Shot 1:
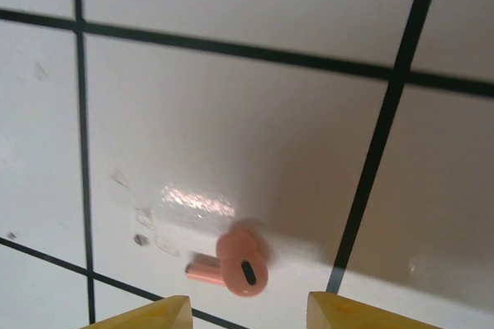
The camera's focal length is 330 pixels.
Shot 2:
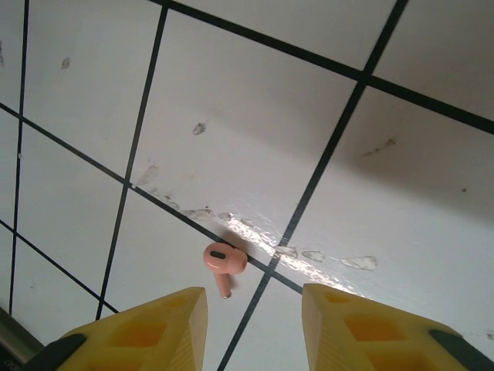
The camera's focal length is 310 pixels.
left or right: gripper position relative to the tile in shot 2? right
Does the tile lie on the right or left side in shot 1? left
